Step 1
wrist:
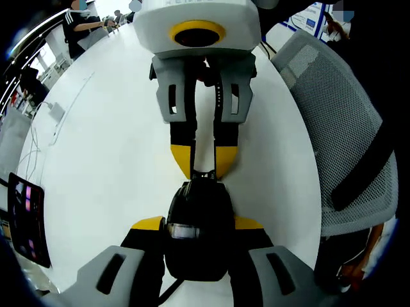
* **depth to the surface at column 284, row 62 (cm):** 25.4
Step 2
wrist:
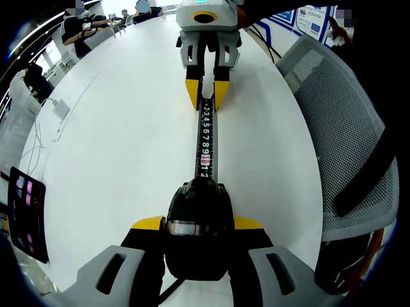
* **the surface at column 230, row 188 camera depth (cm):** 17.0
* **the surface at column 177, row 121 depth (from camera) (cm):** 20.4
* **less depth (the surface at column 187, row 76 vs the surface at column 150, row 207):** surface at column 150, row 207
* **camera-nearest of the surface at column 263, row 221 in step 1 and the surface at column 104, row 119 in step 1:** surface at column 263, row 221 in step 1
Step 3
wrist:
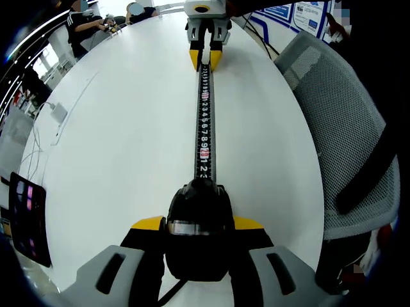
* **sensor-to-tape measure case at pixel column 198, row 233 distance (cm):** 7.2
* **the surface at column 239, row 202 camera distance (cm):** 16.2
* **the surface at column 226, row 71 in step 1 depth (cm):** 9.8
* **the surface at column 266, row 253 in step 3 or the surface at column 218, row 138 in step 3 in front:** surface at column 266, row 253 in step 3
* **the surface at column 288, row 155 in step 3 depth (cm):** 18.3
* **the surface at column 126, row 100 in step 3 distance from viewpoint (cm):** 23.1
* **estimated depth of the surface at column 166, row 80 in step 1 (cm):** 10.3
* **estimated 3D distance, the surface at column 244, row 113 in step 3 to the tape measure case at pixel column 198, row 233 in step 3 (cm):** 19.1
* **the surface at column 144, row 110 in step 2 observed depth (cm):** 21.7
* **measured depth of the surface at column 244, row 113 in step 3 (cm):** 20.7
